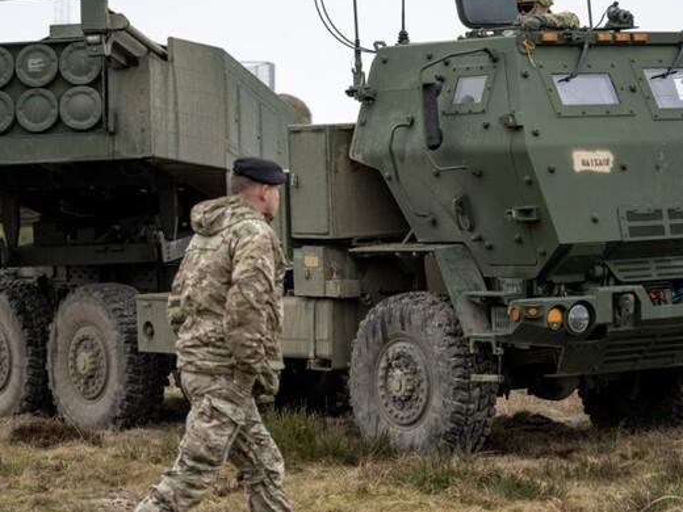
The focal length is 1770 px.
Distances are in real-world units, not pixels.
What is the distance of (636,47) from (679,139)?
0.79m

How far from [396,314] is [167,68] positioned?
134 inches

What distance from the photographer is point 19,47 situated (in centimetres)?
1420

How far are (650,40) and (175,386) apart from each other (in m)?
7.08

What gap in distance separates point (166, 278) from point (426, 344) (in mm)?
4176

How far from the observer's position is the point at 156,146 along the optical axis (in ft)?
44.9

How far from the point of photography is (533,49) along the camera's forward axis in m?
11.3

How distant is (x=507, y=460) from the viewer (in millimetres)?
11264

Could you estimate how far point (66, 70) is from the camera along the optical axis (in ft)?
46.1

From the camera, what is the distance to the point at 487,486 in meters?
9.94

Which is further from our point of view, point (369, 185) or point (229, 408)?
point (369, 185)

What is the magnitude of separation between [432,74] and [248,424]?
4.55 meters

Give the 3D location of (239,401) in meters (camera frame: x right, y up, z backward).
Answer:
(-0.43, -0.62, -7.56)

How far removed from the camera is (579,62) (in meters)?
11.5

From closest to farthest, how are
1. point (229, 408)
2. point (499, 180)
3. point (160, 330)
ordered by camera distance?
point (229, 408) → point (499, 180) → point (160, 330)

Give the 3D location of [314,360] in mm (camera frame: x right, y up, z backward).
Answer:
(-194, -753, -12761)

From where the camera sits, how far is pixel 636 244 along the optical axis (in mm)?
11209

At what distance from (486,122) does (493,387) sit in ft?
5.56

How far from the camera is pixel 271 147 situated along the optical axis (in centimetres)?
1584

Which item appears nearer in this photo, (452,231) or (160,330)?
(452,231)

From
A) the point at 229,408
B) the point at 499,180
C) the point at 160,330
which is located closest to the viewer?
the point at 229,408

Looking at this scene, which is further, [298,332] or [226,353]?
[298,332]

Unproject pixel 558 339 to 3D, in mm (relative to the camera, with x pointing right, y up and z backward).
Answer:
(1332, -511, -10848)
